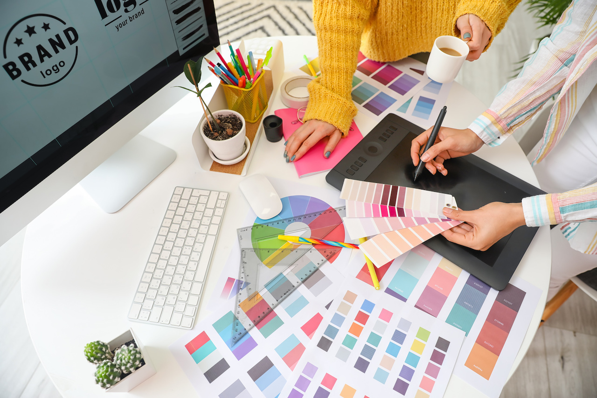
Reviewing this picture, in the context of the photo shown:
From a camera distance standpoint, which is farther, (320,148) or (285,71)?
(285,71)

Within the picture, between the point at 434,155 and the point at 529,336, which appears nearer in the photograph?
the point at 529,336

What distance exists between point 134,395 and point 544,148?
111 centimetres

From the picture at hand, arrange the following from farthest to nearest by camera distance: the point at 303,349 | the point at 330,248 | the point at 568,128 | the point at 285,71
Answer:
the point at 285,71, the point at 568,128, the point at 330,248, the point at 303,349

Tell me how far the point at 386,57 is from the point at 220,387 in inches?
40.8

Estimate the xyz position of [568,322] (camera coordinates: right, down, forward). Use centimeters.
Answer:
(108, 49, 133)

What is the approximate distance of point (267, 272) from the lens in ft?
2.33

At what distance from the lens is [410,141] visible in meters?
0.88

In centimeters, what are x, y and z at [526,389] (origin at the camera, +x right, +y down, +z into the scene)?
(82, 69, 120)

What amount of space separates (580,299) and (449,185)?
1.08 metres

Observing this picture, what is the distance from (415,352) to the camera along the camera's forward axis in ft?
2.02

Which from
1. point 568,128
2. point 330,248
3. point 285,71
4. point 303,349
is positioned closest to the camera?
point 303,349

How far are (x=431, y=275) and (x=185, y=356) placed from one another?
52 centimetres

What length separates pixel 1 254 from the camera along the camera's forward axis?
4.86 feet

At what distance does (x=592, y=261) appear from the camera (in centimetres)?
91

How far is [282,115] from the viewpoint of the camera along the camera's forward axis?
3.29 ft

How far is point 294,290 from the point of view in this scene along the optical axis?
692 mm

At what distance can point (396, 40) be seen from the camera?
3.46 ft

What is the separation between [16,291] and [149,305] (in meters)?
1.16

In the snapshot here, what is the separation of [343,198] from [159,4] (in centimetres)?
58

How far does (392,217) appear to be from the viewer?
761 millimetres

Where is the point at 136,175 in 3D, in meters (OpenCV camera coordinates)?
(-0.41, -0.06, 0.86)

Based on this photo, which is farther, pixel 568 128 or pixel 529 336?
pixel 568 128
